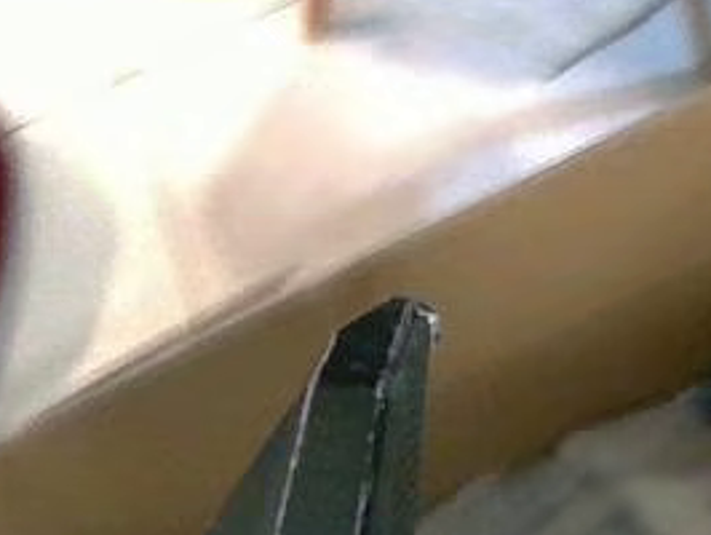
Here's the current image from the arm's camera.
* **Euclidean the spot at (x=148, y=44)–the spot at (x=356, y=410) (cm):** 99.3
* **the spot at (x=356, y=410) observed depth (cm):** 8.6
* **camera depth of the spot at (x=231, y=137) (cm):** 97.6
* **the spot at (x=404, y=102) → the spot at (x=231, y=137) length (cm):** 15.5
* **the spot at (x=143, y=247) / the spot at (x=97, y=113) distance (cm):** 14.2
* **the spot at (x=247, y=172) depth (from camera) (cm):** 95.9
* **the spot at (x=143, y=247) camera range (cm):** 95.8
